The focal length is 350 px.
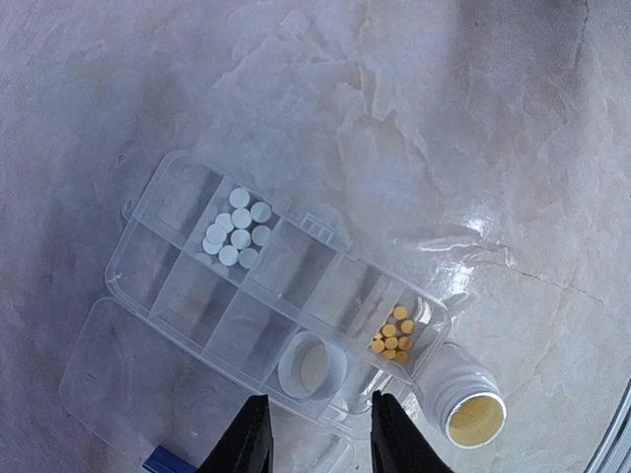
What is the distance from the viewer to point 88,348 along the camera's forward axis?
0.140m

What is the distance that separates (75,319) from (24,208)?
67 millimetres

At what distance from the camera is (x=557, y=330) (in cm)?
14.2

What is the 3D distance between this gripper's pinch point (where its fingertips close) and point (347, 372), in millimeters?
49

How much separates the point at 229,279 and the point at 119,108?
0.098 metres

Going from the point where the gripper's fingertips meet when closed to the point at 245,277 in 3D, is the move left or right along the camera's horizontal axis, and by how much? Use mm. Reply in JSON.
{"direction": "left", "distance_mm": 30}

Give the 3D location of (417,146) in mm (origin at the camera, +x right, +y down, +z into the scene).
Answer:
(43, -39, 142)

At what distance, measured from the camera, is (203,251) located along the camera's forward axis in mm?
140

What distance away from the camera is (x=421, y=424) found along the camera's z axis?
142mm

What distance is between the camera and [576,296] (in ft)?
0.466

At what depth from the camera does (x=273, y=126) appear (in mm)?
141

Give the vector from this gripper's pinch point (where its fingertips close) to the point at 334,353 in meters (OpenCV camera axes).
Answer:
(0.006, -0.002, 0.047)

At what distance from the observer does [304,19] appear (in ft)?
0.463

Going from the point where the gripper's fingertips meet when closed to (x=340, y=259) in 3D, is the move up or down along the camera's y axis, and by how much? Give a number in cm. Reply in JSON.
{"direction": "up", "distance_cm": 4.2}

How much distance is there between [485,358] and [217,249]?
12.9 cm

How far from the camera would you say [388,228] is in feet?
0.464

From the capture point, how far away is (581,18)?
14.3 cm

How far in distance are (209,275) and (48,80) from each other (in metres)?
0.147

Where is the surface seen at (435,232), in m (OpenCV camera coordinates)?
(0.050, -0.002, 0.142)

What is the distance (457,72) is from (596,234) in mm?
111

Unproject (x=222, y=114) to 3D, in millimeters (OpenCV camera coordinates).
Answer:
(-41, -53, 141)

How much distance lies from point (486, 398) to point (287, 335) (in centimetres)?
8.2
